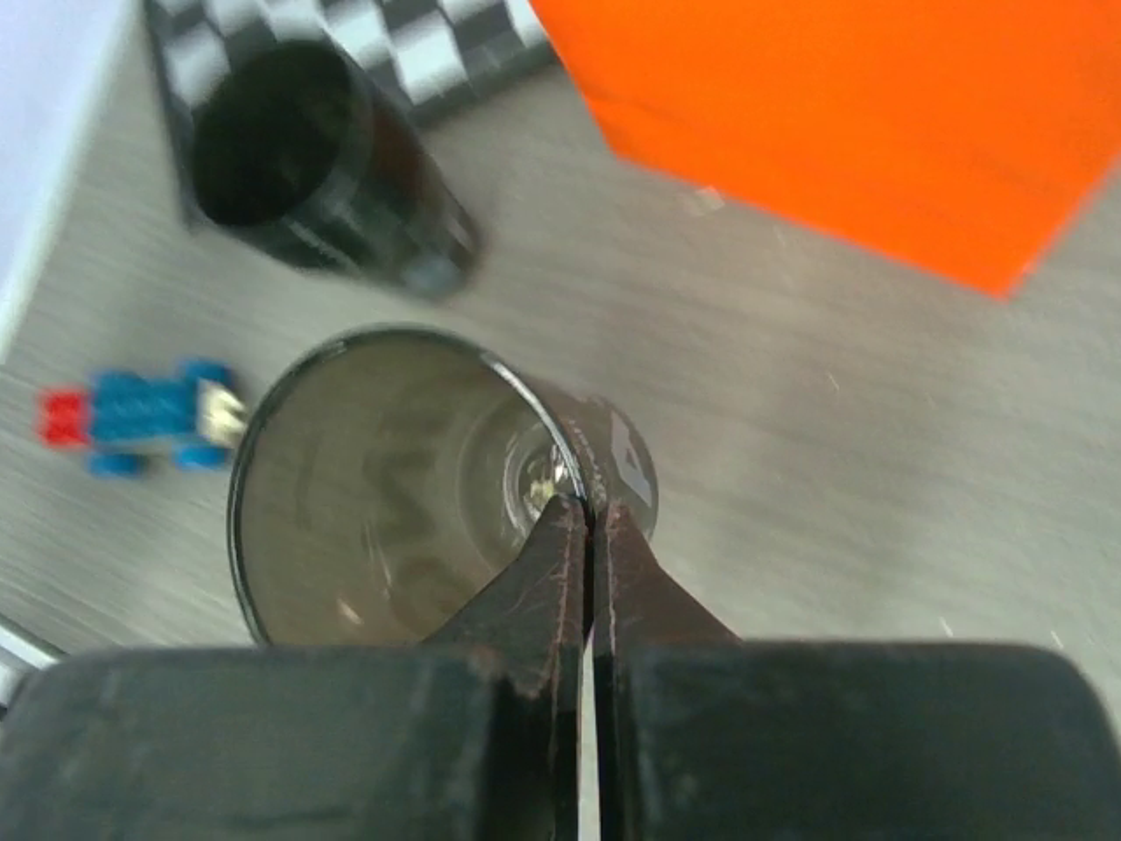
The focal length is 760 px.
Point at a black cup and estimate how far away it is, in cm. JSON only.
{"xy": [340, 218], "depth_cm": 30.3}
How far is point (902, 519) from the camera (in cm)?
34.7
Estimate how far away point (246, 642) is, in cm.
42.7
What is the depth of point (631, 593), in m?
0.097
